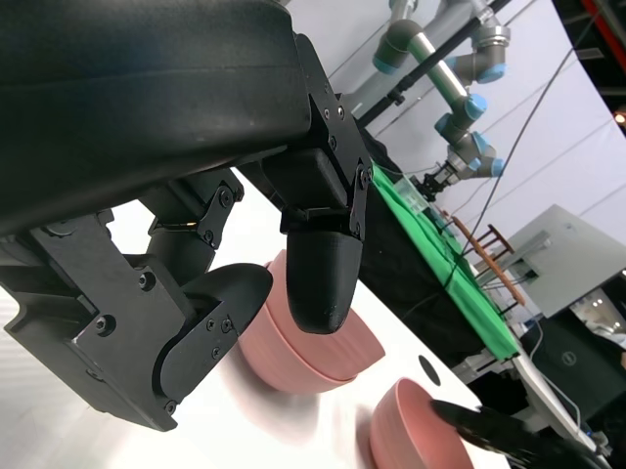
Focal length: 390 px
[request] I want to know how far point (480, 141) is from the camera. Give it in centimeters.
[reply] 139.3 centimeters from the camera.
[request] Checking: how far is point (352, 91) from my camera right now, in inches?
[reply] About 81.0 inches.
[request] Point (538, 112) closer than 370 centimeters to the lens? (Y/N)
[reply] Y
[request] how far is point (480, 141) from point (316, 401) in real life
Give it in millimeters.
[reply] ~1294 millimeters
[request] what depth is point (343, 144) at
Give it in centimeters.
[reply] The depth is 12.6 centimeters.
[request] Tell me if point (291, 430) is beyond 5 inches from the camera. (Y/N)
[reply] Y
